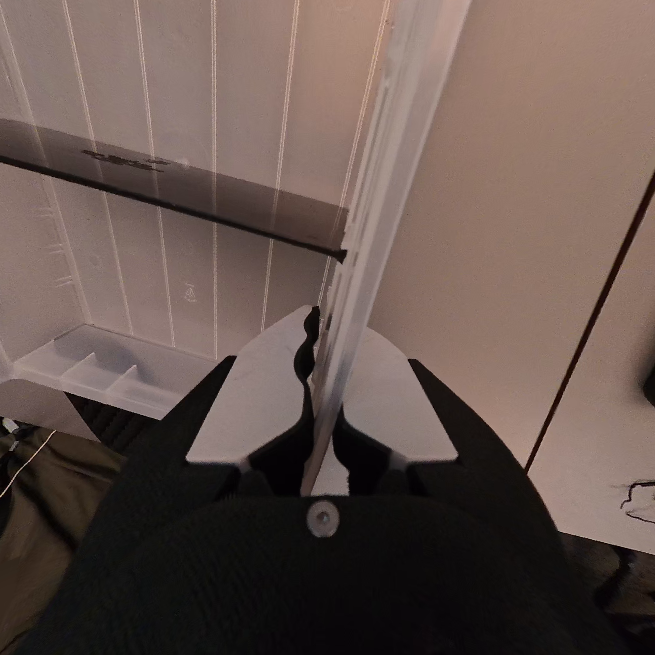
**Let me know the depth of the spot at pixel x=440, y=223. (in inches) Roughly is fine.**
about 6 in

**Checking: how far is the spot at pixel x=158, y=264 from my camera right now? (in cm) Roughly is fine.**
about 20 cm

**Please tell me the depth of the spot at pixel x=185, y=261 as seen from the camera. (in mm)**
about 193 mm

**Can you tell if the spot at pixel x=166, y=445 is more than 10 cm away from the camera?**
no

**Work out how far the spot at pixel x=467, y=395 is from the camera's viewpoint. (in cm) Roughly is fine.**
about 19 cm

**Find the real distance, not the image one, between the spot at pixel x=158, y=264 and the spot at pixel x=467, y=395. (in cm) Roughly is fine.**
about 24 cm

